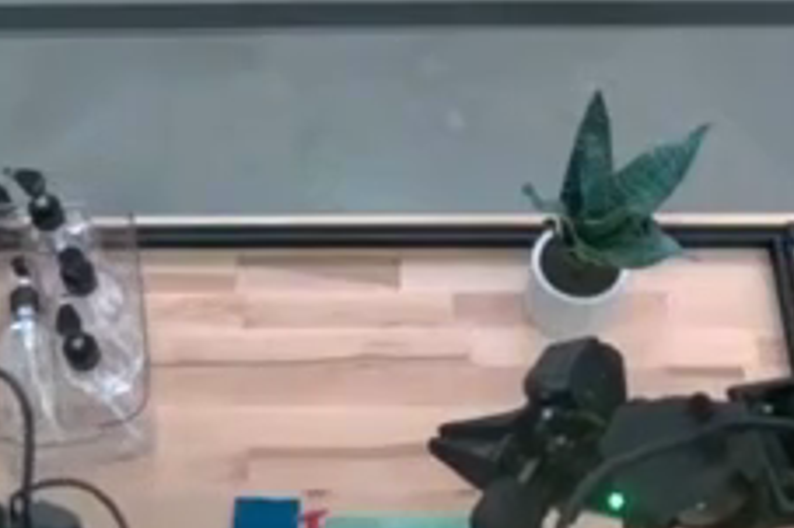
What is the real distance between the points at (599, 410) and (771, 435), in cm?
9.5
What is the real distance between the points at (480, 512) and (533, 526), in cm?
3.7
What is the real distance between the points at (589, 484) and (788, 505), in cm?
11.7
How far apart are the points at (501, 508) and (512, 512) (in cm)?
0.7
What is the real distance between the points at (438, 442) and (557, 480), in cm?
9.1
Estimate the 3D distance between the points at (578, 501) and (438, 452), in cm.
10.4
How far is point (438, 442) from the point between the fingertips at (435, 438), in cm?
1.5
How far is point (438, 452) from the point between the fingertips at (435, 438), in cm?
1.5
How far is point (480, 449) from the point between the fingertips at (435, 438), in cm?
4.9
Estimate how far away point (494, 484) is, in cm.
64.4
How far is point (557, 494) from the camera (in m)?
0.68
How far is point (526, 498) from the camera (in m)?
0.64
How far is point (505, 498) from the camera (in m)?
0.63
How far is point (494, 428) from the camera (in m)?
0.72
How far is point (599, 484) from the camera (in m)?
0.66
